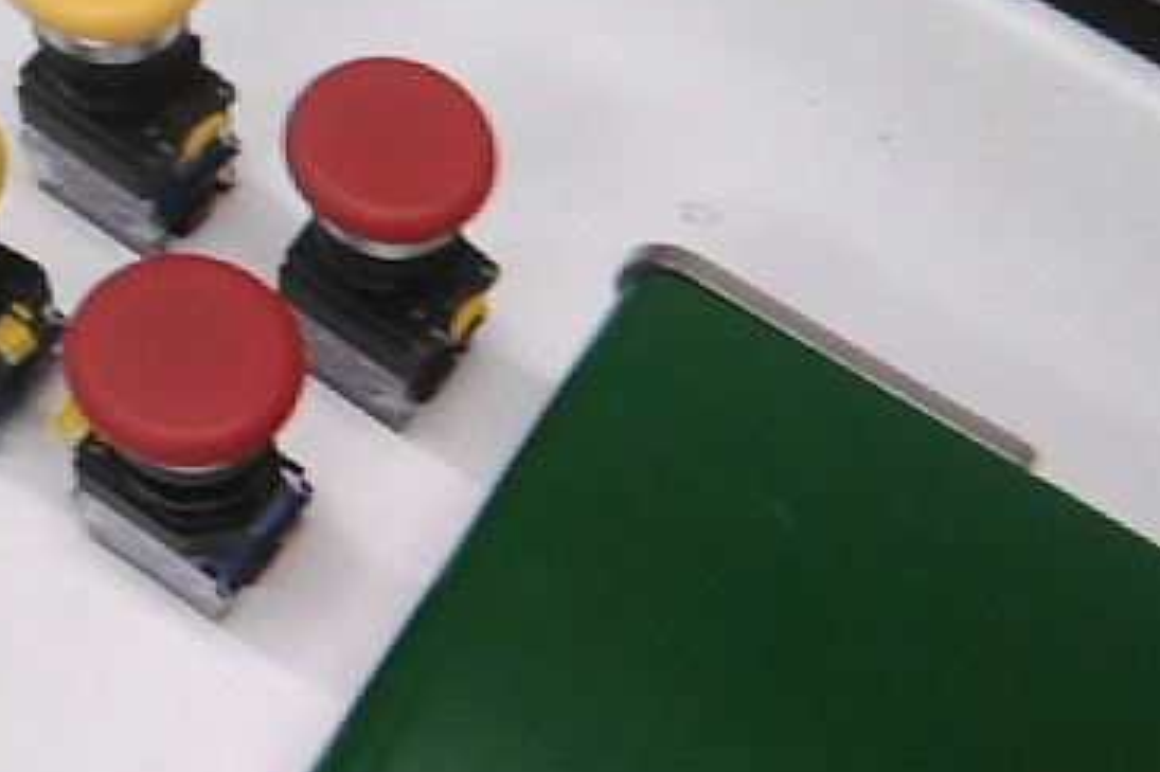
Q1. Would a person facing the camera need to reach to their left to get the red button at (392, 144)?
(1) no
(2) yes
A1. 1

Q2. Is a small leftward camera yaw a good way to centre the red button at (392, 144)?
(1) yes
(2) no
A2. 1

